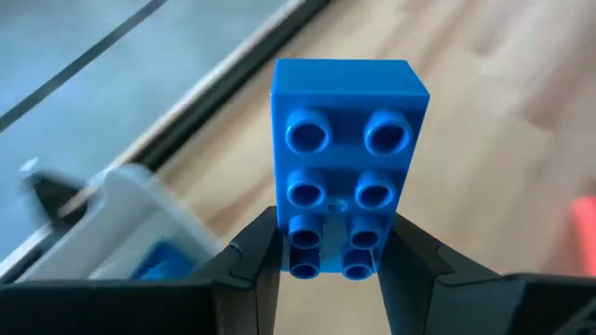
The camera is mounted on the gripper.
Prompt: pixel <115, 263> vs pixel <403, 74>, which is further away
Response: Farther: pixel <115, 263>

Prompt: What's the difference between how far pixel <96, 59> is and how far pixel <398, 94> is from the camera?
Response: That's about 143.0 centimeters.

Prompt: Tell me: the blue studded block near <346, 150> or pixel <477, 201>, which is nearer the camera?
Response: The blue studded block near <346, 150> is in front.

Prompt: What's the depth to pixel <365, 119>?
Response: Looks like 6.6 centimeters.

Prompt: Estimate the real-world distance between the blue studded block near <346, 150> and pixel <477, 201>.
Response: Approximately 25.2 centimeters.

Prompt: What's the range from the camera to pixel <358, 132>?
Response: Its depth is about 6.8 centimeters.

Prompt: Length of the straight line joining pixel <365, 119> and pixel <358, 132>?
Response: Approximately 0.3 centimeters.

